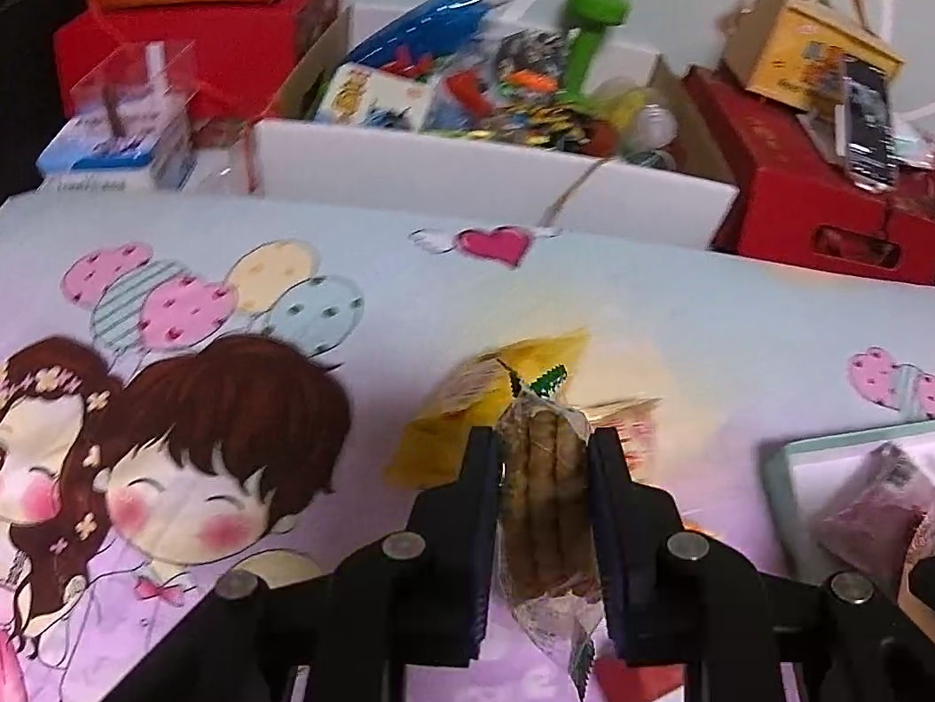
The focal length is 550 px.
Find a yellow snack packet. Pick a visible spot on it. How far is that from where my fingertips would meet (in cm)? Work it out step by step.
Where the fingertips would meet: at (536, 447), depth ≈ 13.1 cm
Yellow snack packet: at (451, 431), depth ≈ 24.3 cm
Forward = object depth - fingertip depth = 24.3 - 13.1 = 11.2 cm
Right of the fingertips ≈ -3.9 cm
Down from the fingertips ≈ 2.3 cm
Distance = √(forward² + right² + down²) = √(11.2² + (-3.9)² + 2.3²) = 12.1 cm
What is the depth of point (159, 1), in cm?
38.7
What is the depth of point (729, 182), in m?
0.46
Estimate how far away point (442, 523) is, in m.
0.08
